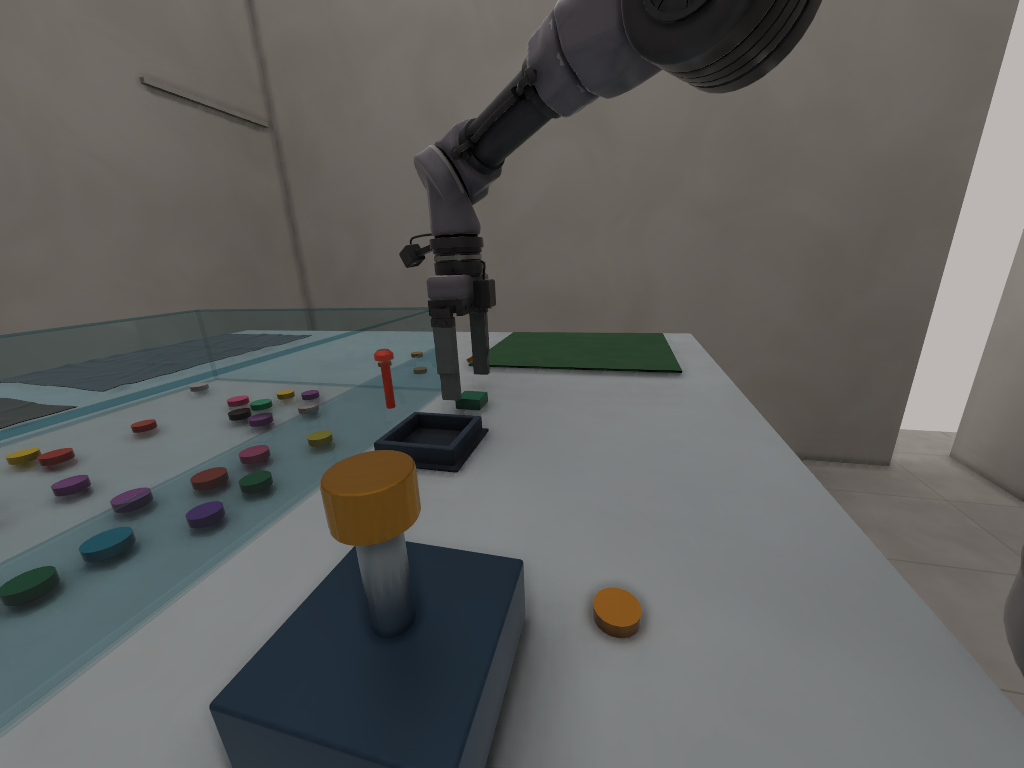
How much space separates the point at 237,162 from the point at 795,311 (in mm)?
2556

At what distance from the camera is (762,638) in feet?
0.68

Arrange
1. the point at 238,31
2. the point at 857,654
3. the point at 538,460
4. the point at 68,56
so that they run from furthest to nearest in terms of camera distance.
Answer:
the point at 238,31
the point at 68,56
the point at 538,460
the point at 857,654

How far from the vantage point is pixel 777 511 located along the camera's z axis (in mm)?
307

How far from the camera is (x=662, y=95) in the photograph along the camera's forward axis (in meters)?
1.54

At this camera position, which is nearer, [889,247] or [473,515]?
[473,515]

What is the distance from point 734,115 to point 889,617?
6.057 feet

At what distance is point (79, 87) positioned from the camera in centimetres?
128.3

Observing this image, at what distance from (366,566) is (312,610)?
0.180 ft

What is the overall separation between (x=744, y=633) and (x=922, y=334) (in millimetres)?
2047

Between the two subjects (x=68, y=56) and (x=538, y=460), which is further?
(x=68, y=56)

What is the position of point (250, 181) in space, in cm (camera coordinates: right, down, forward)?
(-124.7, -96.6, 188.2)

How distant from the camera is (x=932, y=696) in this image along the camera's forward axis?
0.18 meters

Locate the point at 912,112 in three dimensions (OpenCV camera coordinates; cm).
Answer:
(139.9, -94.8, 137.9)

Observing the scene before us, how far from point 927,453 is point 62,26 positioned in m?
3.68

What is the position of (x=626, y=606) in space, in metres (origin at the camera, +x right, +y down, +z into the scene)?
(0.064, 0.124, 0.220)

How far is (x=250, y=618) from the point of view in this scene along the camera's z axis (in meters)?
0.23

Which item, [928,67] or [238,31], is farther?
[238,31]

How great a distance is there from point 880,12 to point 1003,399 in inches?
59.10

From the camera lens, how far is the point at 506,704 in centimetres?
18.2

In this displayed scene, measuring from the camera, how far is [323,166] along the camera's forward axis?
198.5cm

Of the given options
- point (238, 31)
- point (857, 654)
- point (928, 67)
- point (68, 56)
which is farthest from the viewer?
point (238, 31)

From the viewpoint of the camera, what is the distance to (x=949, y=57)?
1316 millimetres
